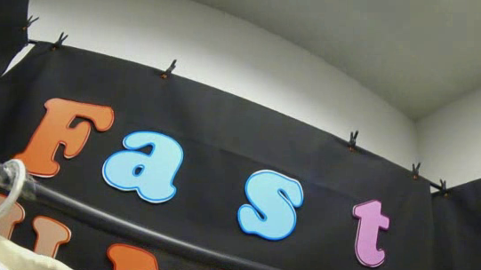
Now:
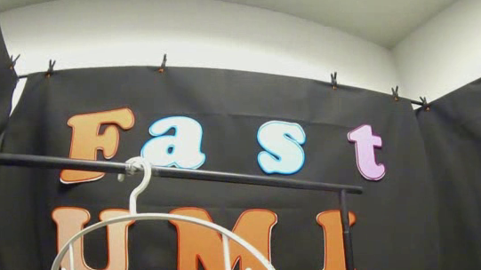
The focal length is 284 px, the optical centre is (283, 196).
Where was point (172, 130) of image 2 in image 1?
[148, 147]
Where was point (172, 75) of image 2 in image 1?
[174, 85]
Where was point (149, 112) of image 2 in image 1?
[132, 119]
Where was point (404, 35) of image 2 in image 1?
[434, 108]
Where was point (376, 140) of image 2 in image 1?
[383, 221]
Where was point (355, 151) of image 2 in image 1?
[356, 229]
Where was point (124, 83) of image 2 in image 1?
[121, 79]
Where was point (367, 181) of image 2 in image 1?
[362, 268]
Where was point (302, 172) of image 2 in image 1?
[288, 241]
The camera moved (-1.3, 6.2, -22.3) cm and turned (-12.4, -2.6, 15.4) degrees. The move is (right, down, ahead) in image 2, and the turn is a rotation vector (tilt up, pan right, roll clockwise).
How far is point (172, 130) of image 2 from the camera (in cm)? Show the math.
Match in image 1: (148, 147)
Lens distortion: too large to triangulate
Depth by eye: about 102.2 cm
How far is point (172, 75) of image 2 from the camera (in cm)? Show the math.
Match in image 1: (174, 85)
Lens distortion: too large to triangulate
Depth by eye: about 109.3 cm
